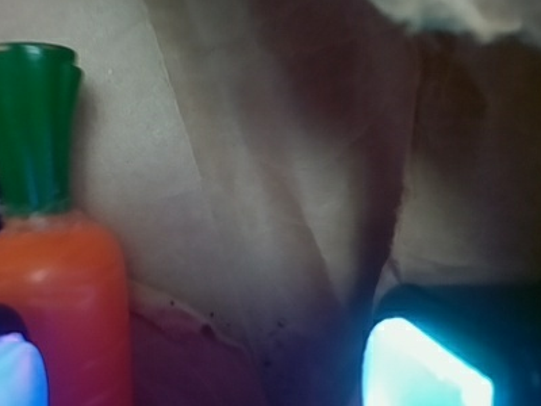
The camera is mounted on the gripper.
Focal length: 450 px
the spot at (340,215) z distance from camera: 10.9 cm
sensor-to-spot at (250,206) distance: 10.8 cm
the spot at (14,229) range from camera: 7.8 cm
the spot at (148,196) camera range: 10.4 cm
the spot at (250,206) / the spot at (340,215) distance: 2.1 cm
